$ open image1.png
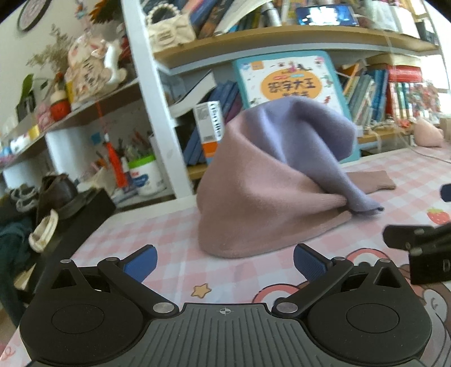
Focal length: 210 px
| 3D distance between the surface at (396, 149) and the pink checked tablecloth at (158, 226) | 0.604 m. |
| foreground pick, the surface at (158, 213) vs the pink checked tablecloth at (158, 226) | The pink checked tablecloth at (158, 226). |
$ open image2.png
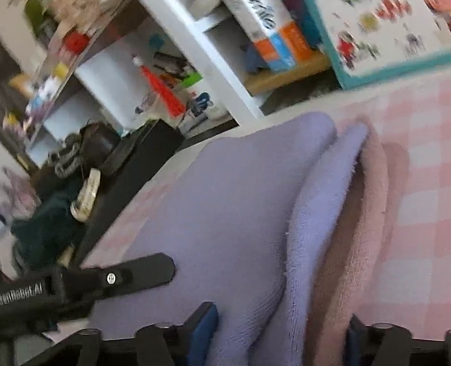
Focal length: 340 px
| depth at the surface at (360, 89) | 0.364 m. |
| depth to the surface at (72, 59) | 0.756 m. |
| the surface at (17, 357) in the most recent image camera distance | 0.181 m. |
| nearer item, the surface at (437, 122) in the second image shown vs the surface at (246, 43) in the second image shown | The surface at (437, 122) in the second image shown. |
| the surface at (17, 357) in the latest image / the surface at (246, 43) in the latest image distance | 0.526 m. |
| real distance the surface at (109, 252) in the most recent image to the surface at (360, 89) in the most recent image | 0.398 m. |
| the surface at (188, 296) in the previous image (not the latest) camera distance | 0.188 m. |
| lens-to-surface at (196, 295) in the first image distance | 0.188 m. |
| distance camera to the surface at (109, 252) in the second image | 0.480 m. |
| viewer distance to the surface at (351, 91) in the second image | 0.373 m. |
